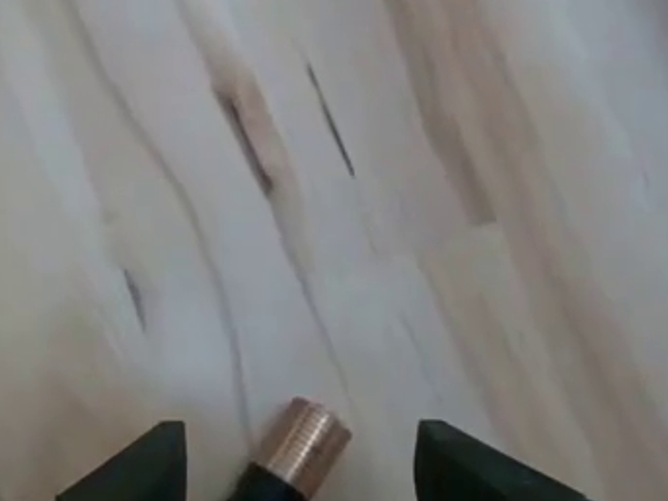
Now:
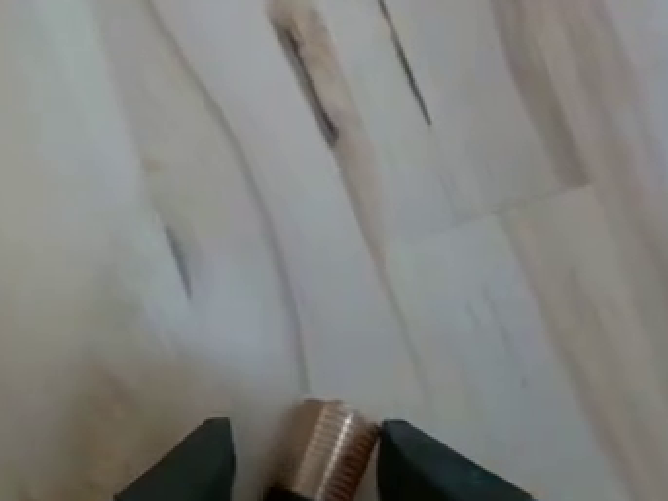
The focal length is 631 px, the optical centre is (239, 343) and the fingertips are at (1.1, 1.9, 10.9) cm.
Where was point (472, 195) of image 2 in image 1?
[390, 234]
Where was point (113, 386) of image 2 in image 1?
[76, 406]
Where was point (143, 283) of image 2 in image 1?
[103, 318]
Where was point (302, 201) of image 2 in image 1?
[242, 243]
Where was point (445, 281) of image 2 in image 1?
[367, 308]
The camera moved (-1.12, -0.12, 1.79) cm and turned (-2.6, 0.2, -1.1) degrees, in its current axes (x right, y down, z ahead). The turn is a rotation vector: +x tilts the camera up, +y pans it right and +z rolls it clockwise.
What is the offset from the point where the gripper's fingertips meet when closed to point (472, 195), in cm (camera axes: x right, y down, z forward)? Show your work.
Match in image 1: (390, 234)
Lens distortion: small
With the camera's turn undone = (390, 234) rotated by (2.6, -0.2, 1.1) degrees = (391, 207)
Disparity in x = 391 - 472 = -81 px
Pixels from centre = 391 - 239 = 152 px
Depth = (focal length * move right - pixels from centre * move ahead) / disparity = (631 * (-1.12) - 152 * 1.79) / (-81) = (-706.72 - 272.08) / (-81) = -978.8 / (-81) = 12.1 cm
Right of the camera = (x - centre x) * depth / focal length = (472 - 239) * 12.1 / 631 = 4.5 cm
Down from the camera = (y - centre y) * depth / focal length = (195 - 343) * 12.1 / 631 = -2.8 cm
Offset = (right, down, depth) - fingertips = (4.5, -2.8, 12.1) - (1.1, 1.9, 10.9) = (3.4, -4.7, 1.2) cm
Between the fingers? no
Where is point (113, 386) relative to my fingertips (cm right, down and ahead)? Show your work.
Match in image 1: (76, 406)
Lens distortion: small
With the camera's turn undone = (76, 406) rotated by (2.6, -0.2, 1.1) degrees = (73, 374)
Disparity in x = 73 - 113 = -40 px
Pixels from centre = 73 - 239 = -166 px
Depth = (focal length * move right - pixels from centre * move ahead) / disparity = (631 * (-1.12) - (-166) * 1.79) / (-40) = (-706.72 - (-297.14)) / (-40) = -409.58 / (-40) = 10.2 cm
Right of the camera = (x - centre x) * depth / focal length = (113 - 239) * 10.2 / 631 = -2.0 cm
Down from the camera = (y - centre y) * depth / focal length = (386 - 343) * 10.2 / 631 = 0.7 cm
Offset = (right, down, depth) - fingertips = (-2.0, 0.7, 10.2) - (1.1, 1.9, 10.9) = (-3.1, -1.2, -0.7) cm
Between the fingers? maybe
